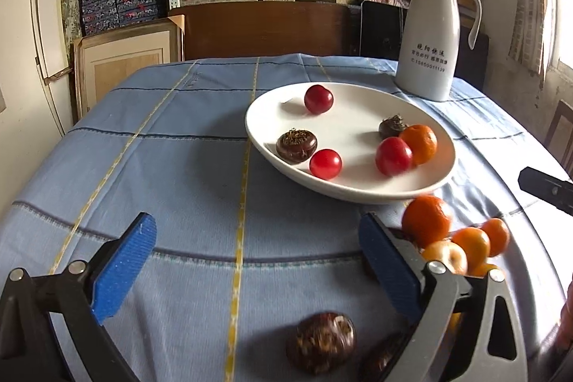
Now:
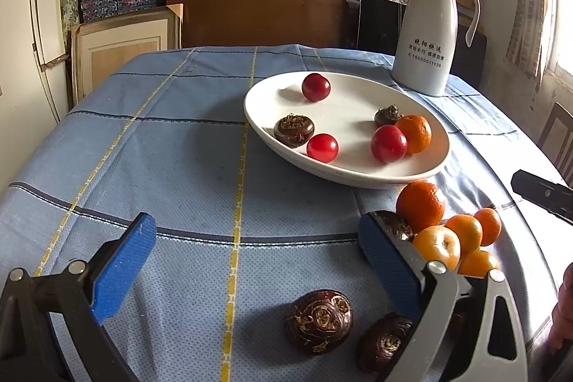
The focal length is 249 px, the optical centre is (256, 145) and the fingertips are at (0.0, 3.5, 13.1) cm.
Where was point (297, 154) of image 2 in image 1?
[299, 172]
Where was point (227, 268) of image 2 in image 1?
[230, 289]
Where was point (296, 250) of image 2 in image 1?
[299, 270]
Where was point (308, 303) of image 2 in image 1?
[310, 325]
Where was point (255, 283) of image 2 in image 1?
[258, 304]
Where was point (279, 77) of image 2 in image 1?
[280, 89]
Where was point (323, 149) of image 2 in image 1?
[327, 165]
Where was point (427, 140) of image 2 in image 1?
[432, 150]
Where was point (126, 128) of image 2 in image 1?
[128, 145]
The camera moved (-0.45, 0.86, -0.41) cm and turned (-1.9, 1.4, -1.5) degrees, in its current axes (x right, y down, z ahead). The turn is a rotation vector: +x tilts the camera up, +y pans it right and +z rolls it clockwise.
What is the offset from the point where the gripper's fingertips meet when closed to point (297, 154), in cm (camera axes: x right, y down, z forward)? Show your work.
Same point in image 1: (299, 172)
Lens distortion: small
Without the rotation = (299, 172) rotated by (1.9, -1.4, 1.5) degrees = (292, 165)
Parallax in y = 165 − 154 = 11 px
Pixels from centre = 165 − 145 = 20 px
Depth = (focal length × move down − pixels from centre × move ahead) ÷ parallax = (249 × 0.86 − 20 × (-0.41)) ÷ 11 = (214.14 − (-8.2)) ÷ 11 = 222.34 ÷ 11 = 20.2 cm
Right of the camera = (x − centre x) × depth ÷ focal length = (297 − 256) × 20.2 ÷ 249 = 3.3 cm
Down from the camera = (y − centre y) × depth ÷ focal length = (154 − 145) × 20.2 ÷ 249 = 0.7 cm
Offset = (right, down, depth) − fingertips = (3.3, 0.7, 20.2) − (0.0, 3.5, 13.1) = (3.3, -2.8, 7.1) cm
Between the fingers? no
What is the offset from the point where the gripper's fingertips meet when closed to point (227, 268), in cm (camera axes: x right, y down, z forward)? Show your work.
Same point in image 1: (230, 289)
Lens distortion: too large to triangulate
Depth ≈ 15.6 cm
Right of the camera ≈ -2.0 cm
Down from the camera ≈ 8.4 cm
Offset = (right, down, depth) − fingertips = (-2.0, 8.4, 15.6) − (0.0, 3.5, 13.1) = (-2.0, 4.9, 2.5) cm
Between the fingers? no
